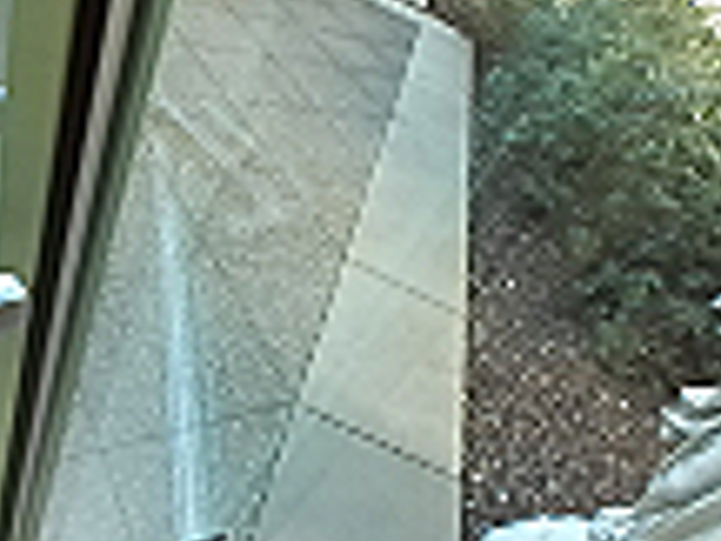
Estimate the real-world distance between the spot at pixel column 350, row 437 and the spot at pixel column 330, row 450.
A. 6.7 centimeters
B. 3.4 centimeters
A.
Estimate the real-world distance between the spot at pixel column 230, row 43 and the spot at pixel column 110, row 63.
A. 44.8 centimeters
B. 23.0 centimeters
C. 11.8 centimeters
C.
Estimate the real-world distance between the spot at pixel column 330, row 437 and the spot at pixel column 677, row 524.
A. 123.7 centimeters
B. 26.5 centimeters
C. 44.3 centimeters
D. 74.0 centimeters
D.
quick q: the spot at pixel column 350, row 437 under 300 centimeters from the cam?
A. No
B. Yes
B.
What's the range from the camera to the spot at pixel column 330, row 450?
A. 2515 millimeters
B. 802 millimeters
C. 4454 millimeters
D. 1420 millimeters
D.
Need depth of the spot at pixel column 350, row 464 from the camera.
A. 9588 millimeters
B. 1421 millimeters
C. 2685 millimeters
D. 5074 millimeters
B.
